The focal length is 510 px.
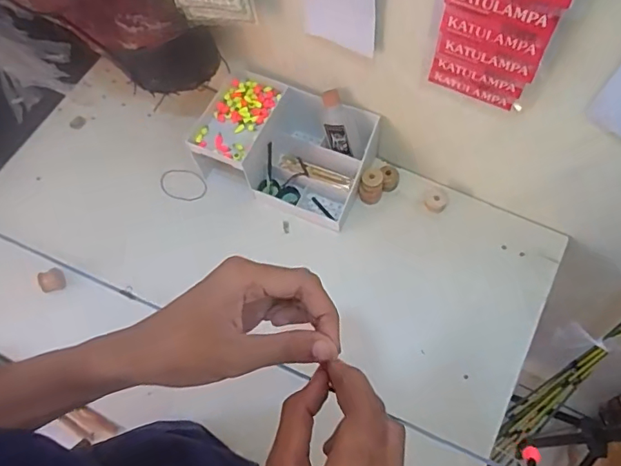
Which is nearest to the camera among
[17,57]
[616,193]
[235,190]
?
[616,193]

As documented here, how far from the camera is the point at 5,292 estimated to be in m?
0.76

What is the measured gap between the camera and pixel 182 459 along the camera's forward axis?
0.45 m

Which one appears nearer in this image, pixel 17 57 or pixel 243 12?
pixel 243 12

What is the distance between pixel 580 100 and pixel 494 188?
0.21 metres

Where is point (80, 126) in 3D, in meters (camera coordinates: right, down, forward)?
(-0.373, -0.172, 0.841)

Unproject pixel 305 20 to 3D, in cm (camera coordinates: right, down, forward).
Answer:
(-0.6, -25.1, 59.9)

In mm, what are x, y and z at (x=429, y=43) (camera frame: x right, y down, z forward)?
(122, -194, 515)

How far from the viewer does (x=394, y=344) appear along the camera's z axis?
66.5cm

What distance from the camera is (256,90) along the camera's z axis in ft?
2.42

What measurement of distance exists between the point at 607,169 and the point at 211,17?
0.50 metres

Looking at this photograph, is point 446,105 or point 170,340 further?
point 446,105

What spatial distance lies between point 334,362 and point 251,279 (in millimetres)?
69

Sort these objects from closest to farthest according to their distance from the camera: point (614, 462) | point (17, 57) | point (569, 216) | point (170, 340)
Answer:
point (170, 340), point (569, 216), point (17, 57), point (614, 462)

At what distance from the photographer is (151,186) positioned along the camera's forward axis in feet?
2.59

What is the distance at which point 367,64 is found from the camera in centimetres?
60.7

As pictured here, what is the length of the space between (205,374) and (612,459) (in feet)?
3.37

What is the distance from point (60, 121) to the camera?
0.84 metres

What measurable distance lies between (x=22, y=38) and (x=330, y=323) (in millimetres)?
861

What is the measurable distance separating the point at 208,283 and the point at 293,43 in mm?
441

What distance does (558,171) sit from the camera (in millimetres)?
598

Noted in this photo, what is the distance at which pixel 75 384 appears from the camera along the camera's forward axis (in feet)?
1.03

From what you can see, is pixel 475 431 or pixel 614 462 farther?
pixel 614 462
